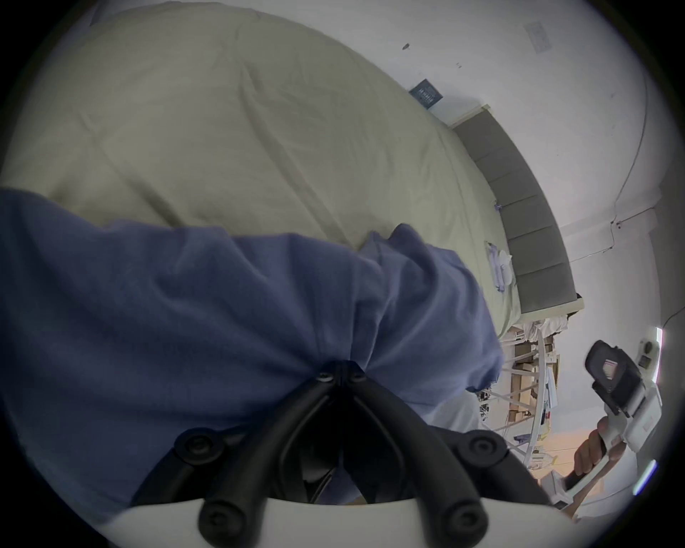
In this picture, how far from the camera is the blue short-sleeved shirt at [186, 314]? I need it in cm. 7.0cm.
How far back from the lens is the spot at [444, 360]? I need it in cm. 12.6cm.
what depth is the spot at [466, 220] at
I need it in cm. 39.5cm.
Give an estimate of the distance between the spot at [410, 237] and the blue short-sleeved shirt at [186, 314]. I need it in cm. 16.1cm.
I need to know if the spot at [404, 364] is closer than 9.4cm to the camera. No.
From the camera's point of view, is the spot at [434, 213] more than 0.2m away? Yes.
